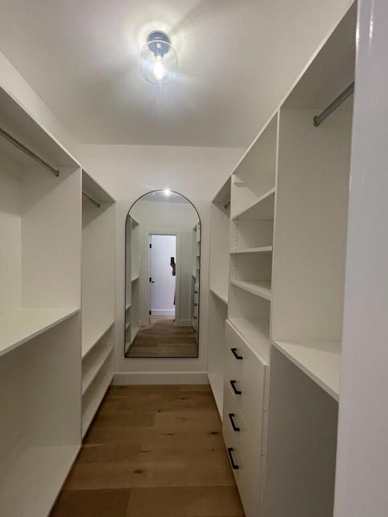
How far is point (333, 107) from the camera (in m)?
0.85
